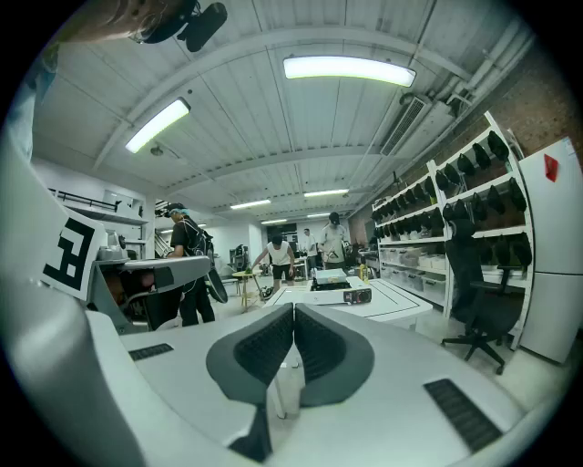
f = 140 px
From the viewpoint of this photo, the spot at pixel <281, 133> is 208 centimetres away.
The 3D distance between the spot at pixel <328, 241> and the spot at pixel <259, 121> comes to 231 centimetres.
Between the stove near <333, 280> and the spot at pixel <383, 164>, the one that comes first in depth is the stove near <333, 280>.
Between the spot at pixel <220, 168> and the spot at pixel <328, 241>, the one more in the foreground is the spot at pixel <328, 241>.
In camera coordinates, the spot at pixel <328, 295> has a depth of 70 centimetres.
